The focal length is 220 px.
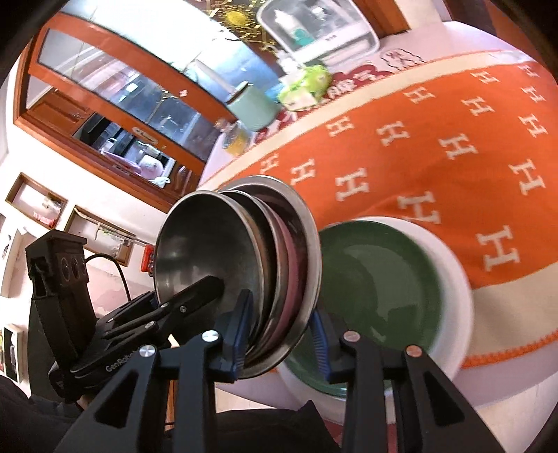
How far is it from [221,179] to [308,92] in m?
0.344

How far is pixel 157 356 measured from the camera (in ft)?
0.206

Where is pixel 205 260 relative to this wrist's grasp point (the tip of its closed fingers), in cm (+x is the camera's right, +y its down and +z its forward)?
(-6.2, -2.0, 3.8)

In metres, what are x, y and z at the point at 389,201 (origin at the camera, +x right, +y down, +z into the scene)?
(0.135, -0.047, 0.236)

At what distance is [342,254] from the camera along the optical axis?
0.213 m

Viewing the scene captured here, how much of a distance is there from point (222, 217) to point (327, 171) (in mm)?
232

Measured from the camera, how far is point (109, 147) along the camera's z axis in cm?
104.1

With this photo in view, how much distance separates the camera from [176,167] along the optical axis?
1471 millimetres

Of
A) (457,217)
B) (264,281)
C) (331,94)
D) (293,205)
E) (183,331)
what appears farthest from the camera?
(331,94)

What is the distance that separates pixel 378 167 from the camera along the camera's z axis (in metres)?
0.265

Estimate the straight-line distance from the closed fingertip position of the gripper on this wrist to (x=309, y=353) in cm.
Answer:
10.5

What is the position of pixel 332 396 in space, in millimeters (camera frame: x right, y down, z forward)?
(52, 157, 167)

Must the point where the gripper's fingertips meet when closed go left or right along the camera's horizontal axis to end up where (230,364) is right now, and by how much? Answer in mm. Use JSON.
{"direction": "left", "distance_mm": 19}

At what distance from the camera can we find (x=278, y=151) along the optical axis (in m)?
0.448

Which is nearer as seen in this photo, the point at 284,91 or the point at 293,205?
the point at 293,205

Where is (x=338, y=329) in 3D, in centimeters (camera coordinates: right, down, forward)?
(2.5, 3.9, 8.4)

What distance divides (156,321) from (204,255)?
0.067m

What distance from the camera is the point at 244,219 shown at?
0.106 metres

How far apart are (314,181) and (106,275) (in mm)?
1696

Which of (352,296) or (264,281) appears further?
(352,296)

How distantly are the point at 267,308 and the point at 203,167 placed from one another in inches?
44.53

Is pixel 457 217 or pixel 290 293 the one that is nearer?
pixel 290 293

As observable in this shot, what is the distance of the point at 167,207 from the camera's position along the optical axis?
1.295m

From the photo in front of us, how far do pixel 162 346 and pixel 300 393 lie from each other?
0.547ft

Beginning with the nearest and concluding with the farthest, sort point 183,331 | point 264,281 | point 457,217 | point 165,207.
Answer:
point 264,281 < point 183,331 < point 457,217 < point 165,207

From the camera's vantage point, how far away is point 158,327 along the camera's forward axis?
10.9 centimetres

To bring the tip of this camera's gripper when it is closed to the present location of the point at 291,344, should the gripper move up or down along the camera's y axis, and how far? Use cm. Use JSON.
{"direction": "down", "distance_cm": 1.9}
